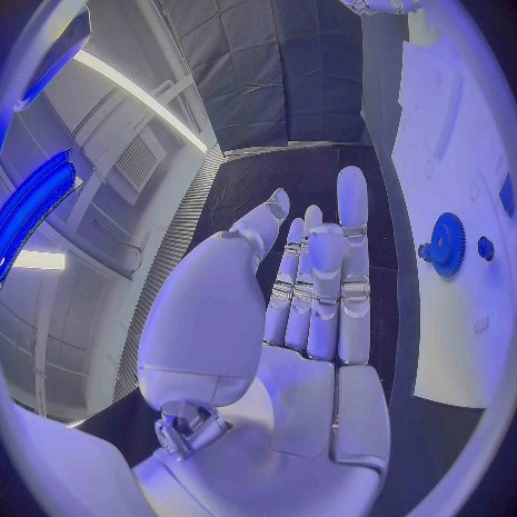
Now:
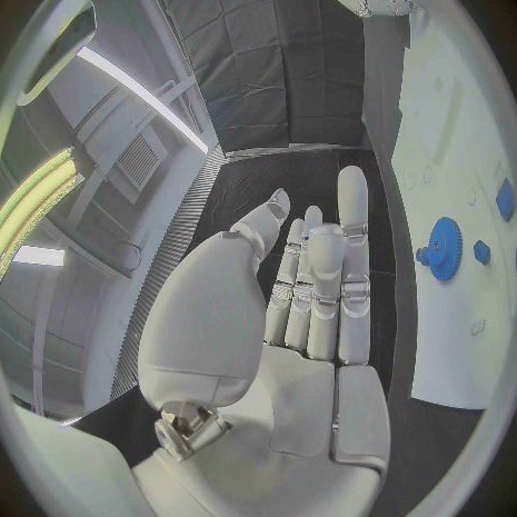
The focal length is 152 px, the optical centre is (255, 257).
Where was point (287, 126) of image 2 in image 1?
[285, 123]
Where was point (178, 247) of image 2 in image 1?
[177, 247]
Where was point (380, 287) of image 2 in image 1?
[382, 284]
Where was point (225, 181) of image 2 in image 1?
[224, 180]
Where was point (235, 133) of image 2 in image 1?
[233, 132]
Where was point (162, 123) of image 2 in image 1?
[160, 124]
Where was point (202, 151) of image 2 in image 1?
[201, 151]
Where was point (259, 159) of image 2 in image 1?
[258, 157]
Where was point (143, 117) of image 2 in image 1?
[141, 118]
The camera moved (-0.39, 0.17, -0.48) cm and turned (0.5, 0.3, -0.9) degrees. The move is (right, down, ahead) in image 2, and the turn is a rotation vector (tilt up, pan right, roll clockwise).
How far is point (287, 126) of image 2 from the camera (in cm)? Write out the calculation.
Match in image 1: (285, 123)
Lens distortion: too large to triangulate
Depth ≈ 97.6 cm
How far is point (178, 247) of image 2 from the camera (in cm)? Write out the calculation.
Match in image 1: (177, 247)
Lens distortion: too large to triangulate
Depth ≈ 118.1 cm
